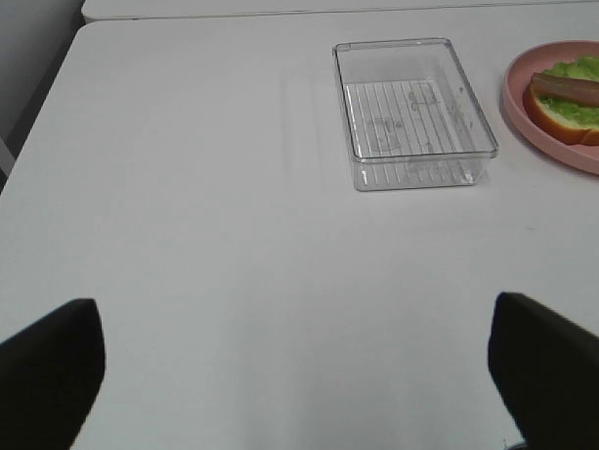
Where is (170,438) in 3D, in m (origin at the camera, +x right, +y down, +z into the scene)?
(-0.089, 0.146, 0.341)

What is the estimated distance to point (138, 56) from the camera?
2.051 ft

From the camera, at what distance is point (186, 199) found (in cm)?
47.4

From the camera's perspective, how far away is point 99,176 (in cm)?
49.4

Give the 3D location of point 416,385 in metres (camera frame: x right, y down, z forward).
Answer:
(0.085, 0.117, 0.360)

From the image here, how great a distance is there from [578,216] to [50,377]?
0.47m

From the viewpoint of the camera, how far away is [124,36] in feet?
2.15

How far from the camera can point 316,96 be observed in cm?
56.8

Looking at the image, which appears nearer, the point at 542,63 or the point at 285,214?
the point at 285,214

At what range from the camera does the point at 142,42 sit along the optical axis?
644 mm

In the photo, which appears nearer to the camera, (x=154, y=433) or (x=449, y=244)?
(x=154, y=433)

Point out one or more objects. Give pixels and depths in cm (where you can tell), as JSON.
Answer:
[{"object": "bacon", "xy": [572, 87], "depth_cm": 50.8}, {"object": "pink plate", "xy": [513, 87], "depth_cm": 55.1}, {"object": "white table", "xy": [231, 235], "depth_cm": 44.6}, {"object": "clear tray", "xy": [415, 174]}]

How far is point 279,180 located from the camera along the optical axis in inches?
19.19

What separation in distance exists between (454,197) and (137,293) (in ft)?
1.00

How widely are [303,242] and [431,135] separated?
0.651ft

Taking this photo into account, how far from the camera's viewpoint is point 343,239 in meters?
0.44

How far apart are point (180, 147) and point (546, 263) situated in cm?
37.4

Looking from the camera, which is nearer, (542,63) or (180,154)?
(180,154)
